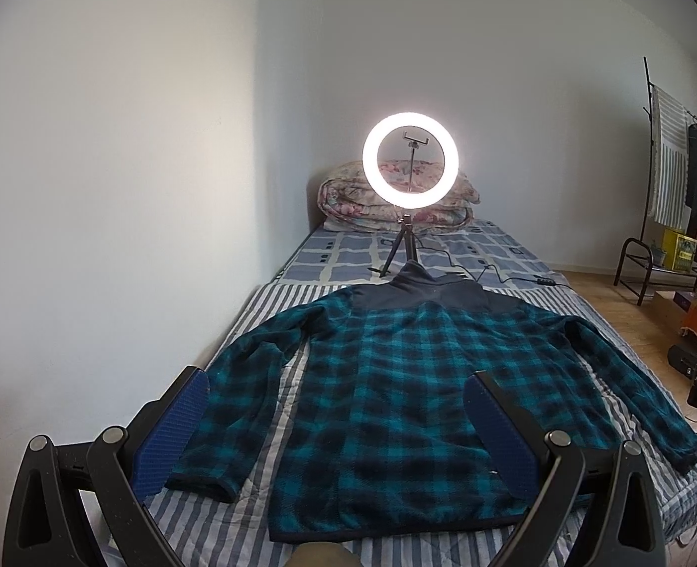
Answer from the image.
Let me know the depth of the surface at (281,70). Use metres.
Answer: approx. 0.831 metres
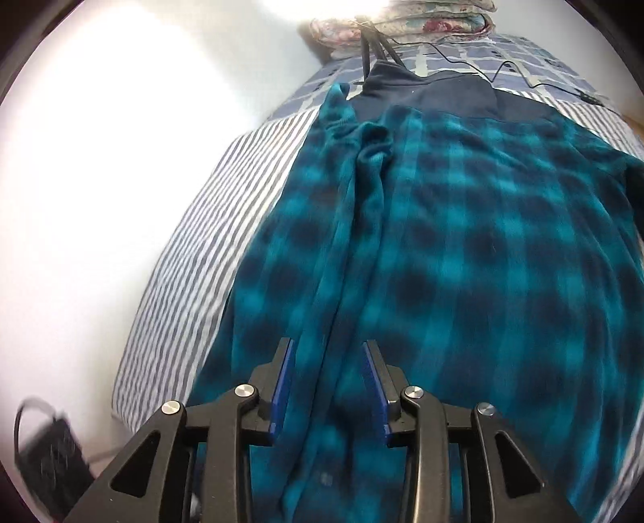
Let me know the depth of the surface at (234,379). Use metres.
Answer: approx. 0.191 metres
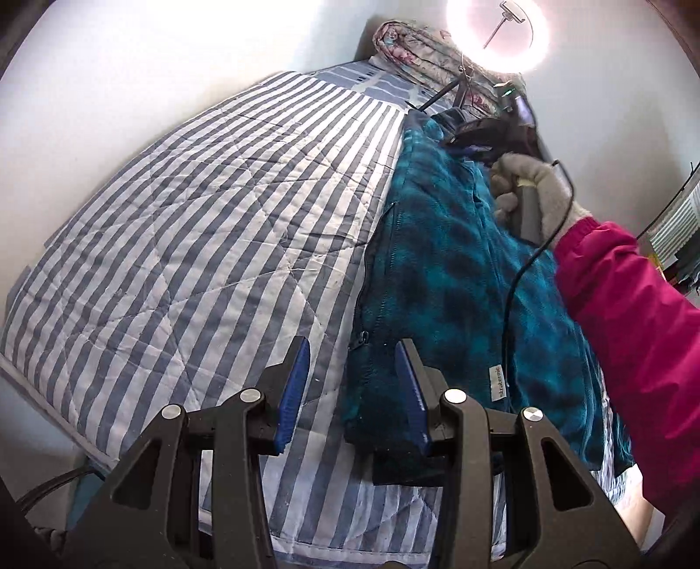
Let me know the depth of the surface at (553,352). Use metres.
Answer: approx. 0.253 metres
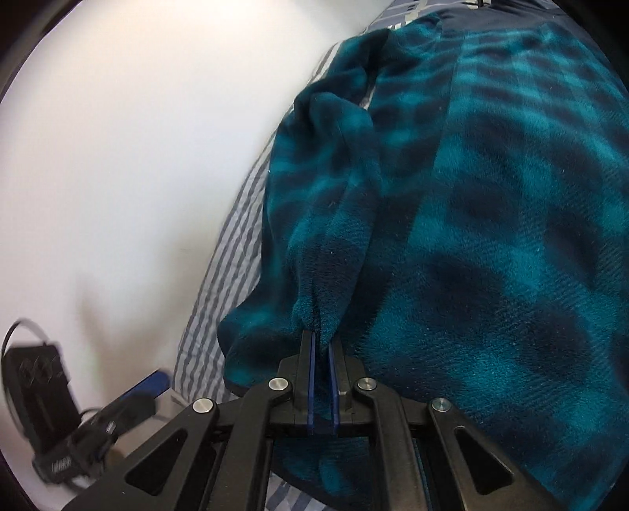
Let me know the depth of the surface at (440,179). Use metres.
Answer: approx. 0.113 metres
